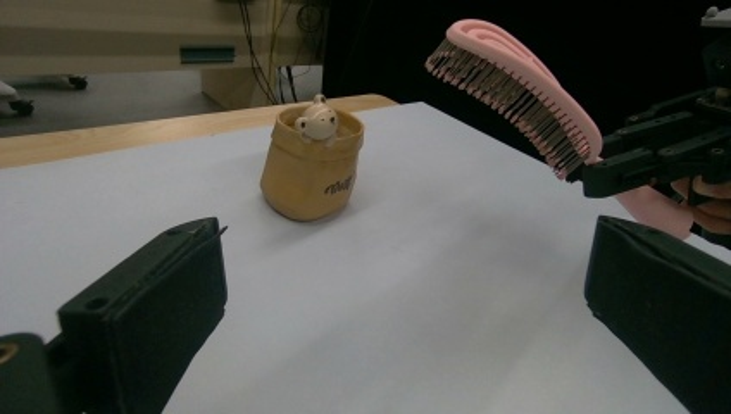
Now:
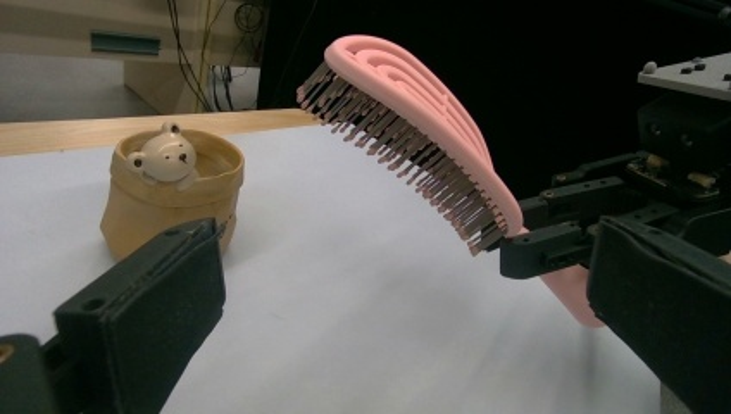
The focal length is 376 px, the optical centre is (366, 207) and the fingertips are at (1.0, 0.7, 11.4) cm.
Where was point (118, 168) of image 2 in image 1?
[279, 134]
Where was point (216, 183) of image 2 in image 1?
[349, 142]
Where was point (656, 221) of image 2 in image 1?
[719, 140]
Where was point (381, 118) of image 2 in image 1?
[488, 75]
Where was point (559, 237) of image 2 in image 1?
[633, 160]
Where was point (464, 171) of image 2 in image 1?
[553, 108]
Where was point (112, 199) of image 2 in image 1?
[272, 159]
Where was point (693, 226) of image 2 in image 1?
out of view
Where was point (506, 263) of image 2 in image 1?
[588, 184]
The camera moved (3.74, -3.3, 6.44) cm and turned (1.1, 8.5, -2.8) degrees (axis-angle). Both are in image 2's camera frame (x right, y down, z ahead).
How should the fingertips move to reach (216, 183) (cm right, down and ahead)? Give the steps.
In image 1: (349, 142)
Lens distortion: small
Corrected for the turn = (349, 142) rotated by (-1.1, -8.5, 2.8) degrees = (296, 146)
Shift in x = 296 - 216 = 80 px
Pixels from centre = 296 - 366 = -70 px
Depth = (focal length × move right - pixels from centre × move ahead) / shift = (376 × 3.74 - (-70) × 6.44) / 80 = (1406.24 - (-450.8)) / 80 = 1857.04 / 80 = 23.2 cm
Right of the camera = (x - centre x) × depth / focal length = (216 - 366) × 23.2 / 376 = -9.3 cm
Down from the camera = (y - centre y) × depth / focal length = (183 - 207) × 23.2 / 376 = -1.5 cm
From the fingertips = (right, down, depth) - fingertips = (-9.3, -1.5, 23.2) - (1.0, 0.7, 11.4) = (-10.3, -2.2, 11.8) cm
Is that point where the fingertips would close? no
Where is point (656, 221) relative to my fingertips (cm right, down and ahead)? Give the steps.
In image 1: (719, 140)
Lens distortion: small
Corrected for the turn = (719, 140) rotated by (-1.1, -8.5, 2.8) degrees = (628, 169)
Shift in y = 169 - 221 = -52 px
Pixels from centre = 169 - 207 = -38 px
Depth = (focal length × move down - pixels from centre × move ahead) / shift = (376 × (-3.3) - (-38) × 6.44) / (-52) = (-1240.8 - (-244.72)) / (-52) = -996.08 / (-52) = 19.2 cm
Right of the camera ≈ 15.0 cm
Down from the camera ≈ 0.7 cm
From the fingertips = (right, down, depth) - fingertips = (15.0, 0.7, 19.2) - (1.0, 0.7, 11.4) = (14.0, 0.0, 7.8) cm
Is that point where the fingertips would close? no
